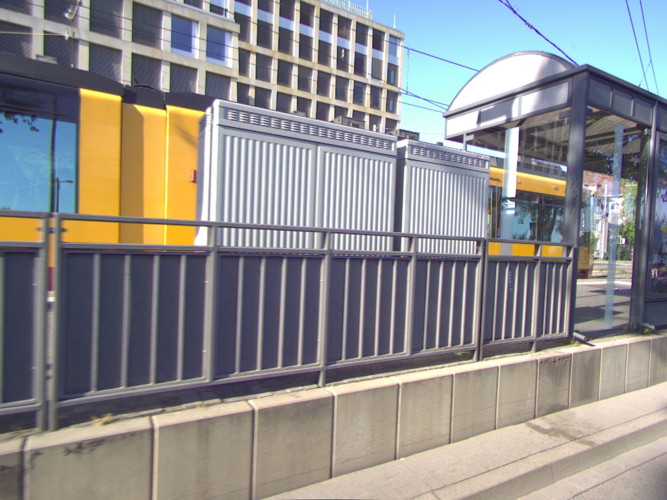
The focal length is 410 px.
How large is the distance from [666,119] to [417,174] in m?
3.73

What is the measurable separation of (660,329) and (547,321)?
8.21ft

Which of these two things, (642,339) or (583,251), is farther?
(583,251)

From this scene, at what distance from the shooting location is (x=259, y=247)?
8.69 feet

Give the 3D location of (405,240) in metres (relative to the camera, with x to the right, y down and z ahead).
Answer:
(0.58, -0.07, 3.28)

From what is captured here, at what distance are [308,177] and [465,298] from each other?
152cm

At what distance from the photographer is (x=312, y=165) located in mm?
2817

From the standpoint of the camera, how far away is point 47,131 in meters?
7.65

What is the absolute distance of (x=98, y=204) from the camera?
5925mm

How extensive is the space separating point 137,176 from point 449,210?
4.87 metres

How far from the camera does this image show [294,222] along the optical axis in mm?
2773

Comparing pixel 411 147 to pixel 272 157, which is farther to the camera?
pixel 411 147

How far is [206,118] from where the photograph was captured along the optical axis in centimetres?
244

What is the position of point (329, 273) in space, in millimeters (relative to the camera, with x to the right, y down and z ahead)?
(-25, 139, 2582)

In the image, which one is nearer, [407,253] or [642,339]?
[407,253]

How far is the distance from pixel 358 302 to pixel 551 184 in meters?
10.8

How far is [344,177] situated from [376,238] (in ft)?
1.69

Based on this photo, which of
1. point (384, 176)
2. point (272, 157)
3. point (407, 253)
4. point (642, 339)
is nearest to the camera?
point (272, 157)

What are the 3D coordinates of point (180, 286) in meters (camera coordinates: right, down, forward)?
(-0.80, 0.18, 2.14)

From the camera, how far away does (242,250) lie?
8.50ft

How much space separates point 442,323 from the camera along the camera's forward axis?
3.09 meters

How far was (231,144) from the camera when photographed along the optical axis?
2.53 meters

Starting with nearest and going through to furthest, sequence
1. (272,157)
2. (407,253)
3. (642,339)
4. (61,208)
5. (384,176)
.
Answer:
(272,157)
(407,253)
(384,176)
(642,339)
(61,208)
